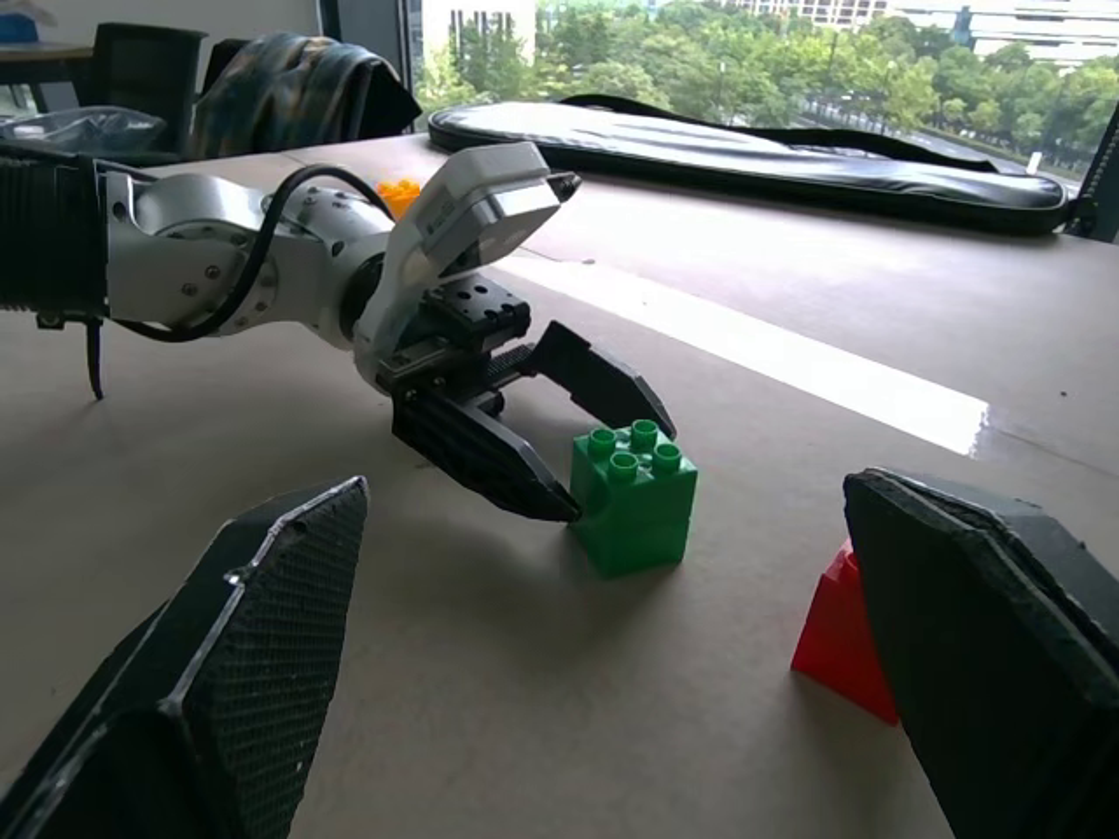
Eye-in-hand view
Side to side, the width of the green studded plastic cube at pixel 632,476 is about 4.0cm.
